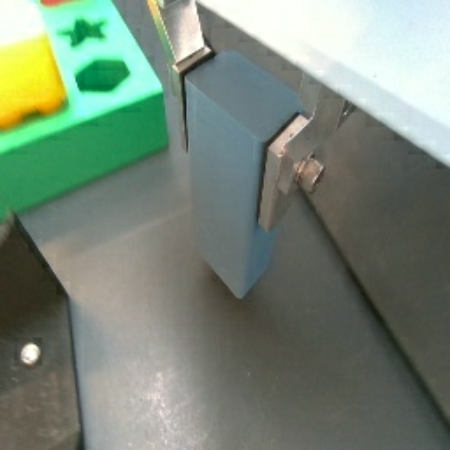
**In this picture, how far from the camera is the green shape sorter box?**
~239 millimeters.

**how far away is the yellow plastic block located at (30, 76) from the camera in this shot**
~201 millimeters.

